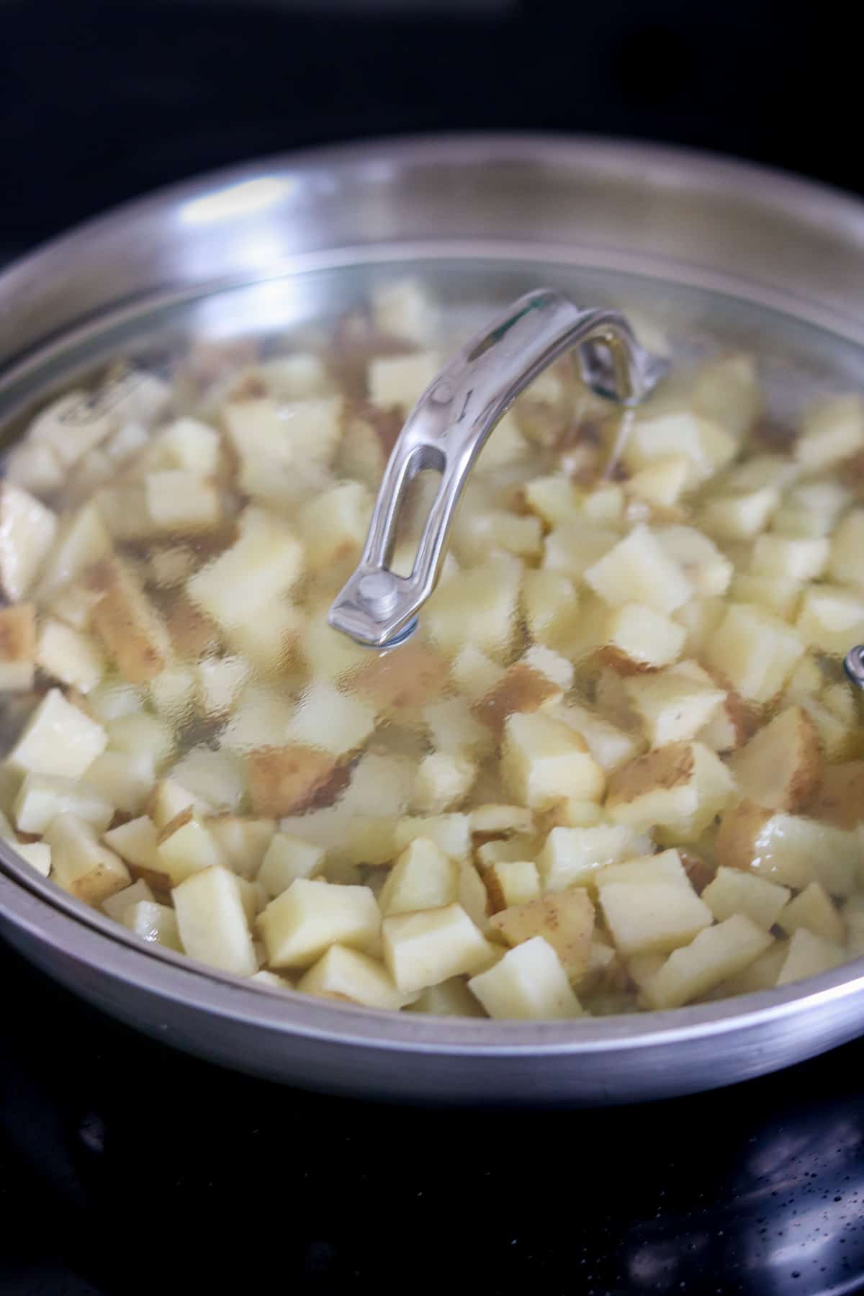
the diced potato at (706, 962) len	2.7 cm
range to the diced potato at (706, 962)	37.0 cm
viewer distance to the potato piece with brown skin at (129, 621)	42.1 cm
